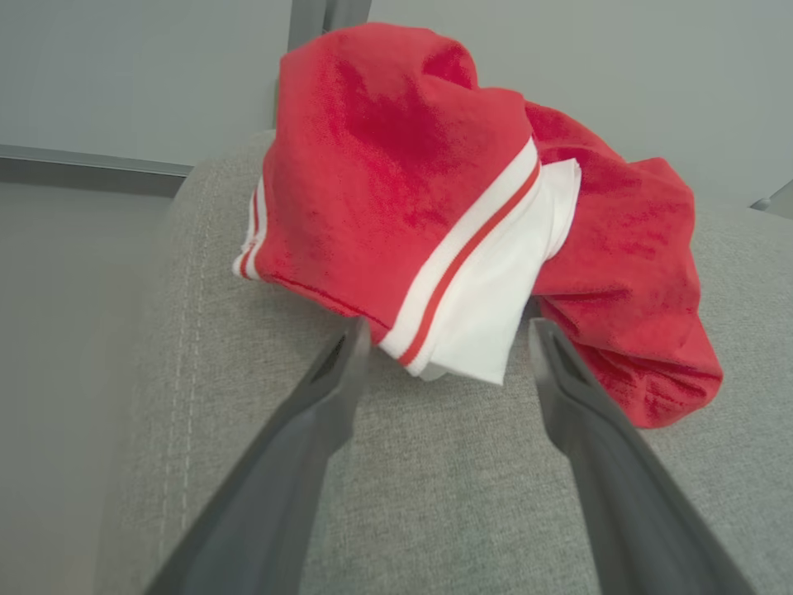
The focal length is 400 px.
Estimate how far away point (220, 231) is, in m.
0.211
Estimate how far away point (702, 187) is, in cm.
80.6
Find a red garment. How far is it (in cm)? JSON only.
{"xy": [414, 209], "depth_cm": 15.1}
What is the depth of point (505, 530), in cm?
14.5
